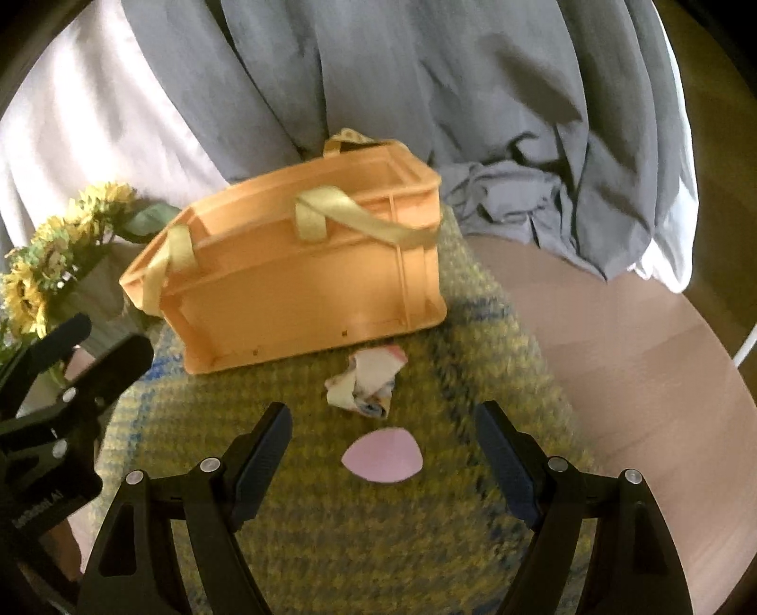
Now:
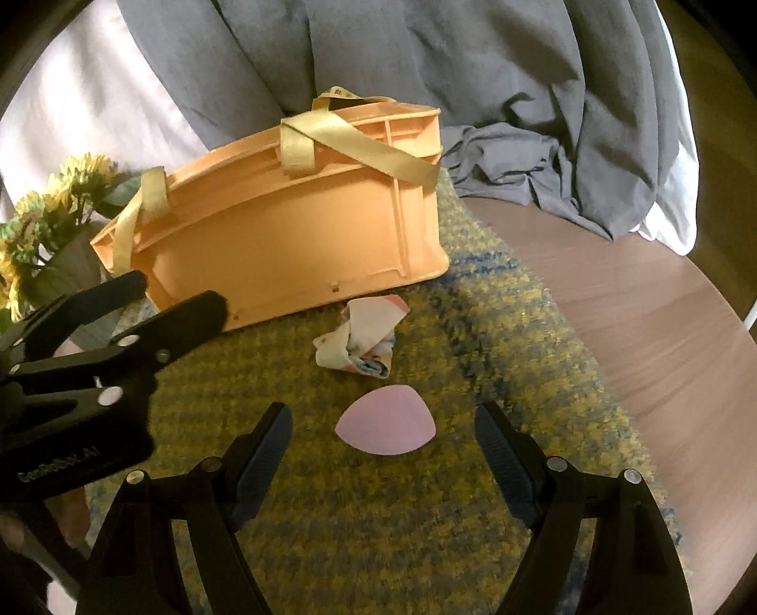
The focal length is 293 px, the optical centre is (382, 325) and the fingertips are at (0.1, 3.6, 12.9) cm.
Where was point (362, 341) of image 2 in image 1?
[366, 386]
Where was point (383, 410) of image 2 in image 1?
[381, 446]
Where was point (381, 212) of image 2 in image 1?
[385, 271]
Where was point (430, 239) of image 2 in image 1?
[430, 292]
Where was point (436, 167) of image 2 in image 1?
[437, 229]
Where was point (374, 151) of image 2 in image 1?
[379, 225]
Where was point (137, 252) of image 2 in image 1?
[165, 297]
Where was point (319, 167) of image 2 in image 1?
[330, 236]
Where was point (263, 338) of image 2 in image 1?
[280, 373]
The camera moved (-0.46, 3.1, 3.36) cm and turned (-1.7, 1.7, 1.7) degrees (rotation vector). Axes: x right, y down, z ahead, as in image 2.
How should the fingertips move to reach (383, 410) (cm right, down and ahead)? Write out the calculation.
Match in image 1: (381, 446)
Lens distortion: too large to triangulate
Depth ≈ 14.2 cm
Right of the camera = (x - centre x) · depth / focal length = (383 - 382) · 14.2 / 293 = 0.0 cm
Down from the camera = (y - centre y) · depth / focal length = (410 - 325) · 14.2 / 293 = 4.1 cm
Offset = (right, down, depth) - fingertips = (0.0, 4.1, 14.2) - (0.1, 3.6, 12.9) = (-0.1, 0.5, 1.3) cm
Between the fingers? maybe
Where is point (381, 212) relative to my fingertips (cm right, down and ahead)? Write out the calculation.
Match in image 1: (385, 271)
Lens distortion: too large to triangulate
Depth ≈ 20.3 cm
Right of the camera ≈ -0.1 cm
Down from the camera ≈ -8.3 cm
Offset = (right, down, depth) - fingertips = (-0.1, -8.3, 20.3) - (0.1, 3.6, 12.9) = (-0.2, -11.9, 7.4) cm
Between the fingers? no
